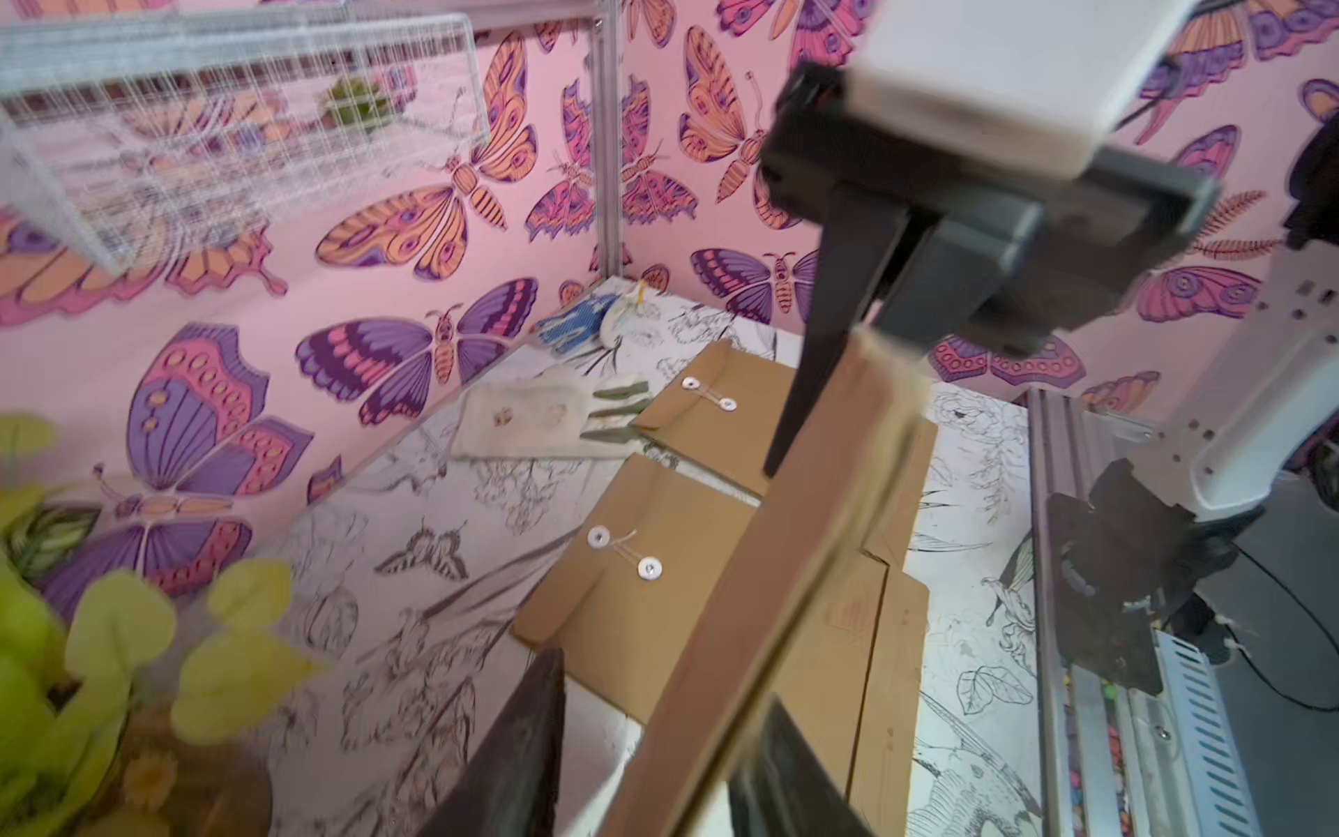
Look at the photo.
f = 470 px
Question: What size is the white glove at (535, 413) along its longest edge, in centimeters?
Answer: ~23.9 centimeters.

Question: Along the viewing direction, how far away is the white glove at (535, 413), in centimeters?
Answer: ~63.5 centimeters.

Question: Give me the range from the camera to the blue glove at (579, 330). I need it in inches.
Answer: ~30.5 inches.

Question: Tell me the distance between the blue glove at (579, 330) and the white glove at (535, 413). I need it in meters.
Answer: ~0.194 meters.

